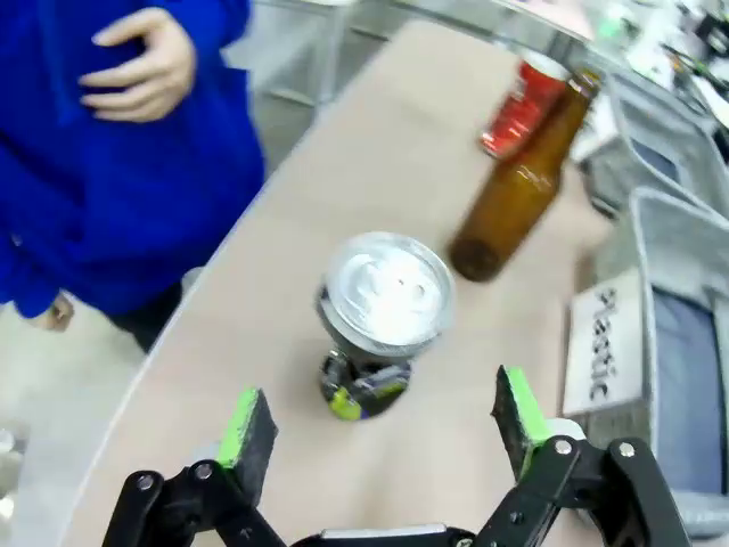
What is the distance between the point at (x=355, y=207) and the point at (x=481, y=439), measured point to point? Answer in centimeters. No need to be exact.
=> About 22cm
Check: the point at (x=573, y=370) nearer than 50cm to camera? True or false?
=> True
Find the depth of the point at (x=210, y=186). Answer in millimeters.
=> About 438mm
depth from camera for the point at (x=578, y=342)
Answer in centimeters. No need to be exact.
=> About 30cm
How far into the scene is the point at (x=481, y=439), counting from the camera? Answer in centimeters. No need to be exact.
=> About 27cm
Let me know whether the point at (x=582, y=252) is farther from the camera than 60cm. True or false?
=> False
